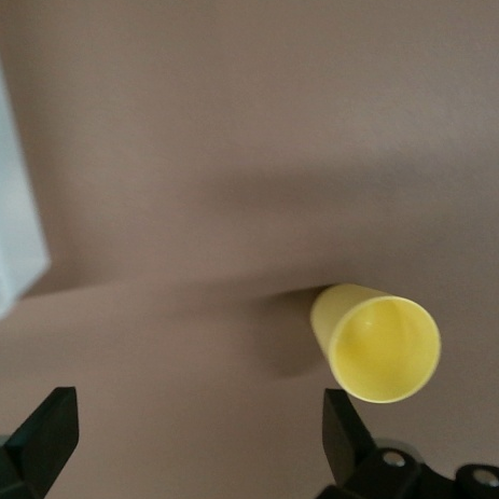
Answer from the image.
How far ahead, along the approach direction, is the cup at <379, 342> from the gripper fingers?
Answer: 169 millimeters from the fingertips.
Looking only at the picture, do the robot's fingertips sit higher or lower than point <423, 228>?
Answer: The robot's fingertips are lower in the picture.
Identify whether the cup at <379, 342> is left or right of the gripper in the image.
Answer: It's right for the cup at <379, 342>.
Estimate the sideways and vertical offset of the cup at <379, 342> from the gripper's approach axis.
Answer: Go 133 millimeters right and 22 millimeters down.
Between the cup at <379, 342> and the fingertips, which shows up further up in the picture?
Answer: In the picture, the cup at <379, 342> appears further up.
